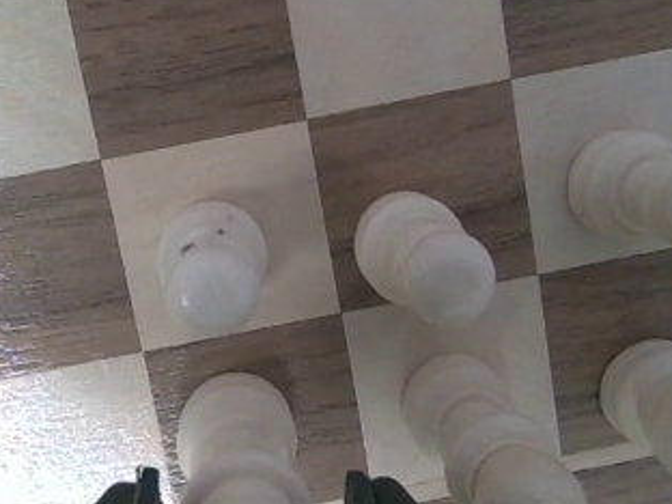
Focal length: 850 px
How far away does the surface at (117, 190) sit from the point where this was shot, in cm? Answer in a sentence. It's 12.0 cm away.
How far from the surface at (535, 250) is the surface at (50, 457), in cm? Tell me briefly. Straight line: 8.0 cm.
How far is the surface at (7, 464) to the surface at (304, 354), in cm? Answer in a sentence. I get 4.9 cm.
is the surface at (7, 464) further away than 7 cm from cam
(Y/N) Y.
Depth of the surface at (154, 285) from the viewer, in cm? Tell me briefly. Roughly 12.4 cm.
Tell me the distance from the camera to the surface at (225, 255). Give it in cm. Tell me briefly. Close to 10.0 cm.
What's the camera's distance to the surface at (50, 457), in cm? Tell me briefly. 12.6 cm, roughly.
